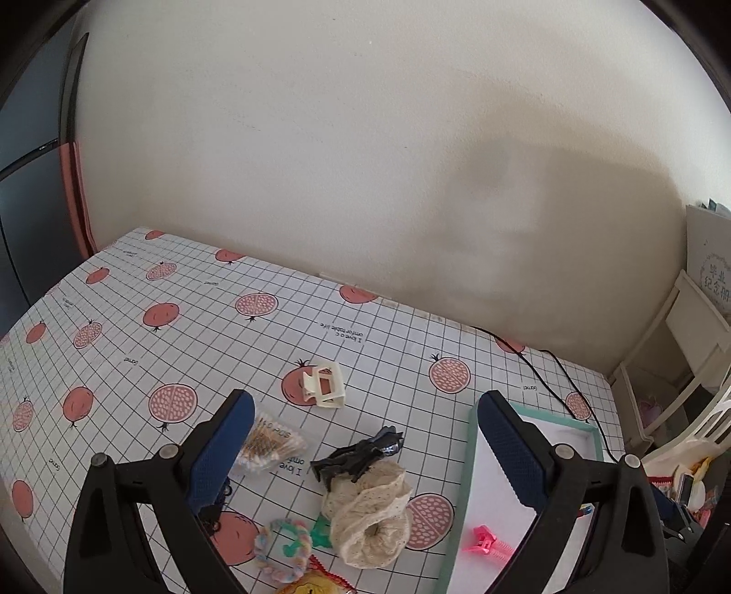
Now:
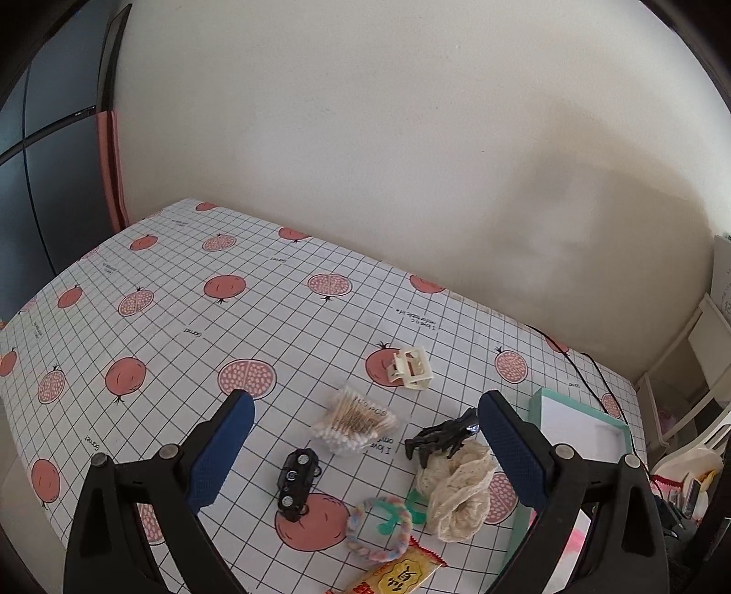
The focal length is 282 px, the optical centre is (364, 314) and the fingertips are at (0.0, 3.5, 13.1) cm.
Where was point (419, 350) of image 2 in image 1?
[334, 366]
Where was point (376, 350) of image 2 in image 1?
[294, 369]
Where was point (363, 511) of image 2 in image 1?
[270, 531]
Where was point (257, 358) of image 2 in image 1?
[182, 383]
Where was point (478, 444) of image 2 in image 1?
[396, 466]
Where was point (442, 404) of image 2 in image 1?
[361, 422]
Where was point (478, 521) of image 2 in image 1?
[394, 548]
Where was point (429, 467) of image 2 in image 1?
[333, 491]
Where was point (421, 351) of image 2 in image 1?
[335, 367]
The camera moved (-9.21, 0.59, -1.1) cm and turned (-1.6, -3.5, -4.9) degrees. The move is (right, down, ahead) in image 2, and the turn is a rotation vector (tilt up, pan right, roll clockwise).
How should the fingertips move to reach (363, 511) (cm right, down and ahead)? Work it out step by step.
Same point in image 1: (270, 531)
Lens distortion: too large to triangulate
Estimated depth ~ 21.7 cm
Right of the camera ~ -0.1 cm
Down from the camera ~ 18.4 cm
Offset = (right, down, depth) - fingertips = (-0.1, 18.4, 21.7) - (0.0, 3.5, 13.1) = (-0.1, 14.9, 8.6) cm
Between the fingers? no
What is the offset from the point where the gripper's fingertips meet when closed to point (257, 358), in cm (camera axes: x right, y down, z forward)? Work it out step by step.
Same point in image 1: (182, 383)
Lens distortion: too large to triangulate
Estimated depth ~ 33.0 cm
Right of the camera ~ -13.3 cm
Down from the camera ~ 5.5 cm
Offset = (right, down, depth) - fingertips = (-13.3, 5.5, 33.0) - (0.0, 3.5, 13.1) = (-13.3, 2.0, 19.9) cm
Between the fingers? no
